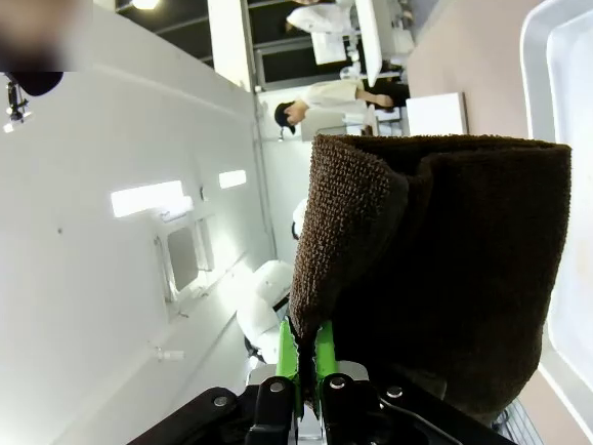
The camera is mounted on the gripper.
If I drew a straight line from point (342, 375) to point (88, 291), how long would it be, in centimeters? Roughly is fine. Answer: ~234 cm
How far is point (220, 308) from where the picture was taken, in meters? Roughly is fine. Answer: ~3.77 m
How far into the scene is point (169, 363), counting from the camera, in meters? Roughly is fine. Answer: ~2.71 m
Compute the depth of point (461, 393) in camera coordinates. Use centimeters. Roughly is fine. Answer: ~13 cm
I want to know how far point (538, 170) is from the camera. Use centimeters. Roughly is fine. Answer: ~11 cm
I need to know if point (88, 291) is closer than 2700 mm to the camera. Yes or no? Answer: yes
